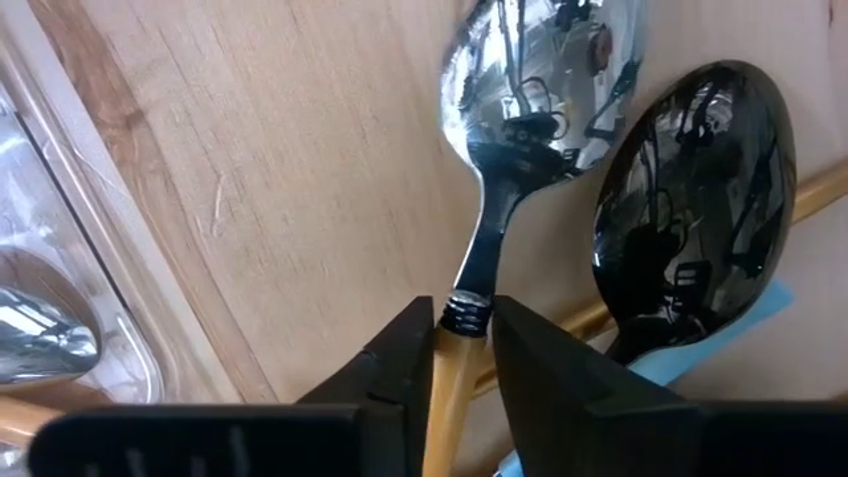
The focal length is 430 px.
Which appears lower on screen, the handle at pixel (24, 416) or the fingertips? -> the handle at pixel (24, 416)
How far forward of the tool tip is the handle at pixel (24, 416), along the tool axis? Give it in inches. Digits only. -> 0.5
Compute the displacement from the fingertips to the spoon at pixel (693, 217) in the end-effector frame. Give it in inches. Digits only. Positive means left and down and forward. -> -2.0, -1.1, -0.1
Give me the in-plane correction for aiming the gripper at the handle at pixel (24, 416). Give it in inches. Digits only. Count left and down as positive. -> 5.5, 1.7
